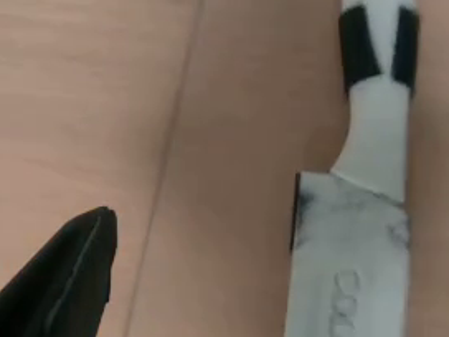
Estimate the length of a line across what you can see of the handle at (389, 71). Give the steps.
Physical span ≈ 2.9 cm
Opposite edges: (344, 69), (415, 73)
Span in the image = √((415 - 344)² + (73 - 69)²) = 71 px
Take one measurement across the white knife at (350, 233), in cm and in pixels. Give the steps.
Physical span ≈ 4.6 cm
Opposite edges: (294, 228), (408, 239)
Span in the image = √((408 - 294)² + (239 - 228)²) = 115 px
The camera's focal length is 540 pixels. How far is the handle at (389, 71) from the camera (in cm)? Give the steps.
Distance from the camera = focal length · physical span / span in the image = 540 · 2.9 / 71 = 22.1 cm
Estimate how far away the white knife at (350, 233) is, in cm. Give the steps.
Distance from the camera = focal length · physical span / span in the image = 540 · 4.6 / 115 = 21.6 cm
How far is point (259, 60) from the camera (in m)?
0.240
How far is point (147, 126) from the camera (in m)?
0.234
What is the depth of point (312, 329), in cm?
20.1
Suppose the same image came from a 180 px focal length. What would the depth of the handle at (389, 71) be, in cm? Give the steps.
Distance from the camera = focal length · physical span / span in the image = 180 · 2.9 / 71 = 7.4 cm
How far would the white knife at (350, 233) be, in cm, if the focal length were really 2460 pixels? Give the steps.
Distance from the camera = focal length · physical span / span in the image = 2460 · 4.6 / 115 = 98.4 cm
